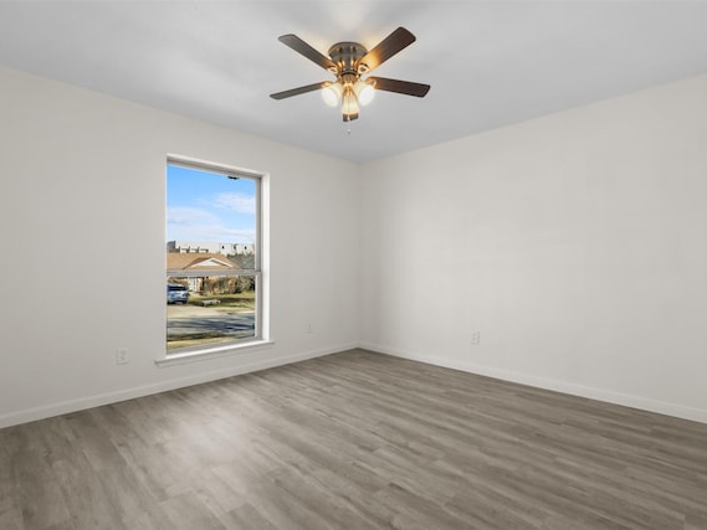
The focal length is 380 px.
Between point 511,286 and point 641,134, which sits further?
point 511,286

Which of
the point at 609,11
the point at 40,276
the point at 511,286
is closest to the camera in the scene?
the point at 609,11

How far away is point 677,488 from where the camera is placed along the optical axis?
2.00m

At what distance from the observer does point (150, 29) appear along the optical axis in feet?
7.59

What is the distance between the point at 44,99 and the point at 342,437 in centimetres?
339

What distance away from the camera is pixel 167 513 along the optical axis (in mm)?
1771

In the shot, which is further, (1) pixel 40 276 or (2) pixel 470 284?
(2) pixel 470 284

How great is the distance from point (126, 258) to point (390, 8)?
286cm

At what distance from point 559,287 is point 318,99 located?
2.81 m

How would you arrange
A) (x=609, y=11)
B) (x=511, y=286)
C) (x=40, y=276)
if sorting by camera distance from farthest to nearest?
(x=511, y=286) → (x=40, y=276) → (x=609, y=11)

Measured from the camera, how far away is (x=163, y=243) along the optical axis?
353 centimetres

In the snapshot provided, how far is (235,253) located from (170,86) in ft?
6.13

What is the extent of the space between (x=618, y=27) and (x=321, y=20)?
5.92ft

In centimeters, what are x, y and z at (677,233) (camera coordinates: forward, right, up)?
(298, 254, 24)

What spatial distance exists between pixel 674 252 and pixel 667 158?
2.47 feet

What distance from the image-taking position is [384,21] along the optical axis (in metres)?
2.22

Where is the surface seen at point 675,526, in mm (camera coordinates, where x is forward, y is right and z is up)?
(1706, 1443, -1176)

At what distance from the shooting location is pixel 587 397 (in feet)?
11.1

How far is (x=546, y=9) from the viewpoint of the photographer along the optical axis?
2.14 metres

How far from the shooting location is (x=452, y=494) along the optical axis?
1.93 meters

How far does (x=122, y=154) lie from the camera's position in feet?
10.8

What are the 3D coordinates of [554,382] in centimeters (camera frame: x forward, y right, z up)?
(359, 191, -112)
